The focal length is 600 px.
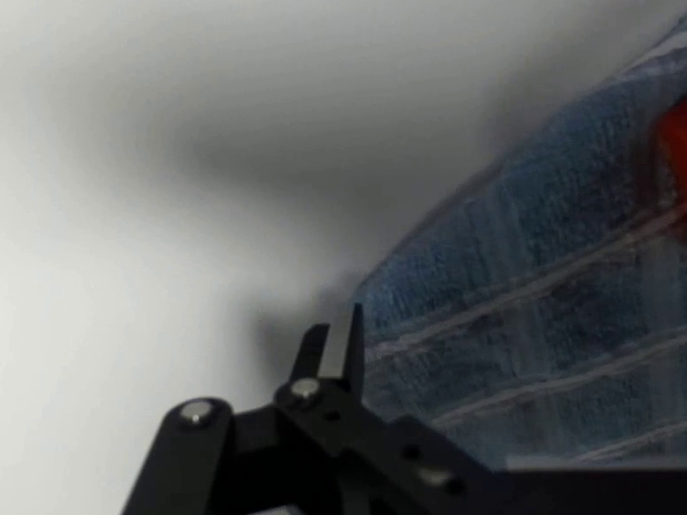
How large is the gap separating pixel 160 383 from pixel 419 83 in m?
0.13

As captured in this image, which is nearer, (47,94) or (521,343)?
(47,94)

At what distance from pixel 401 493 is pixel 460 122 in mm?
110

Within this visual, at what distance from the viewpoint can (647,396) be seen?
0.23 m

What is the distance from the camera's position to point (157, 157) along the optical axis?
0.17m

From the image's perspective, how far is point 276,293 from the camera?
0.19 metres

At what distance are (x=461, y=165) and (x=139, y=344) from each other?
0.12 metres

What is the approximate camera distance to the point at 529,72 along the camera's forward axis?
0.521 feet

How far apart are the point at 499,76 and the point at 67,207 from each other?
0.403 feet

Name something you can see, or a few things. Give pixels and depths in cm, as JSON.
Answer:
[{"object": "cloth", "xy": [543, 299], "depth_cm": 18.6}]

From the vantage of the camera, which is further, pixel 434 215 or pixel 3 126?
pixel 434 215

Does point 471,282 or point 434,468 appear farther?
point 471,282

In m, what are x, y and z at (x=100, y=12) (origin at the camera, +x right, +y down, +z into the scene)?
(-0.056, -0.057, 0.145)

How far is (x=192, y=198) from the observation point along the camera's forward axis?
173 mm

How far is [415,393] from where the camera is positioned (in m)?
0.21

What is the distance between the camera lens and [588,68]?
0.16m

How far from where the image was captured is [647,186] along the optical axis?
0.557 ft

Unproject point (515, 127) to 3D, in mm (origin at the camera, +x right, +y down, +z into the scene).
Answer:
(49, -37, 167)
